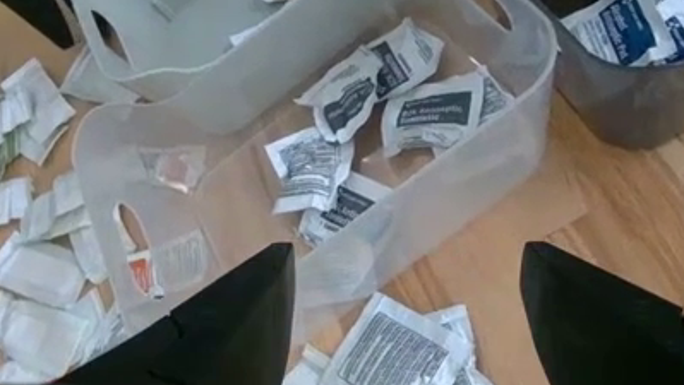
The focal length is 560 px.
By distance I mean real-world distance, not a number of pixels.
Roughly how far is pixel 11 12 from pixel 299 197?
38.5 centimetres

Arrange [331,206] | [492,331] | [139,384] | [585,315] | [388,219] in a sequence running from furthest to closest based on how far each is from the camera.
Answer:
[331,206]
[492,331]
[388,219]
[585,315]
[139,384]

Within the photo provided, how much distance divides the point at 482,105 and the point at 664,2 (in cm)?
9.4

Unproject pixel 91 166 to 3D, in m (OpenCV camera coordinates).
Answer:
(-0.119, -0.013, 0.271)

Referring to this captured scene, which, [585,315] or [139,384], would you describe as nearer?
[139,384]

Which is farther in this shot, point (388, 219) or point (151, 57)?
point (151, 57)

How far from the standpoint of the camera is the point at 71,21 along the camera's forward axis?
0.45 meters

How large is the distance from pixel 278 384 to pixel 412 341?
15.9 centimetres

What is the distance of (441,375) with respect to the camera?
9.13 inches

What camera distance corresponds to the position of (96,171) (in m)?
0.27

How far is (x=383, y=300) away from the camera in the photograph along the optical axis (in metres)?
0.26

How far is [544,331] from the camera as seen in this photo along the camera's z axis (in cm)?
9.5

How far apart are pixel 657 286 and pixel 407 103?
0.14 meters

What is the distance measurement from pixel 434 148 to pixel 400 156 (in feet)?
0.06

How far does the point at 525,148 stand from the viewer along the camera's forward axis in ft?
0.75

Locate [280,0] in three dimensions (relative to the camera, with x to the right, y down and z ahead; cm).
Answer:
(-4.0, -12.5, 35.9)

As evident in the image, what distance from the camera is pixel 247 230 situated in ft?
1.01

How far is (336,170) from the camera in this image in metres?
0.28

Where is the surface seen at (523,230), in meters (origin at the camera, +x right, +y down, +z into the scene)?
(0.082, 0.017, 0.250)

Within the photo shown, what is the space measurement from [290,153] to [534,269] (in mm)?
210

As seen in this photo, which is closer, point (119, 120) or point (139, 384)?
point (139, 384)

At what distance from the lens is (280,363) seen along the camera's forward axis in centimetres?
9.5

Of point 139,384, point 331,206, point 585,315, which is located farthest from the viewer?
point 331,206
